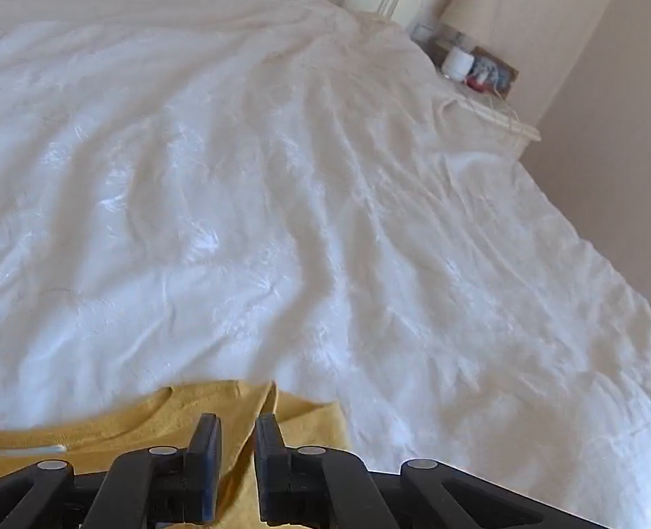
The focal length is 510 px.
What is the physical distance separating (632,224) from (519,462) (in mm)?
1753

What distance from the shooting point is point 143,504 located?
73 mm

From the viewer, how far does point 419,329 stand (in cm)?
50.5

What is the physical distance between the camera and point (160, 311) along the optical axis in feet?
1.23

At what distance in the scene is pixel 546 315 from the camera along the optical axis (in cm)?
60.9

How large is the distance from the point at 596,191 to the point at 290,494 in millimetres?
2169

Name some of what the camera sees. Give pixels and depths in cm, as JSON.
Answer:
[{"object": "white embroidered bedspread", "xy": [177, 163], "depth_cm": 53.5}]

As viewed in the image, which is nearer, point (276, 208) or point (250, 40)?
point (276, 208)

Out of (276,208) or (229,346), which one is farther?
(276,208)

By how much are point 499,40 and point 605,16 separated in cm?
61.9

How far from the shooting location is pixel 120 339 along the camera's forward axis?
0.34 m

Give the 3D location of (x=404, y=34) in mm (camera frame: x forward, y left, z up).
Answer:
(1356, -248, 664)

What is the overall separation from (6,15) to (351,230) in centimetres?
65.1

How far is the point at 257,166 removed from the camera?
0.61 metres

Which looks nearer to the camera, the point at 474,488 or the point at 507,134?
the point at 474,488

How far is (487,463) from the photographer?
1.314 feet

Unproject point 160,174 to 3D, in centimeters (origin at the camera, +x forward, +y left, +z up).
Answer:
(50.5, 16.9, 9.6)

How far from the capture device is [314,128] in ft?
2.47
